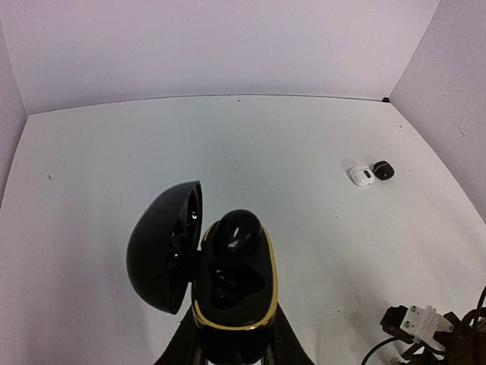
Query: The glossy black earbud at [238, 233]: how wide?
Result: approx. 1.6 cm
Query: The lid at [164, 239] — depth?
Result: approx. 7.3 cm
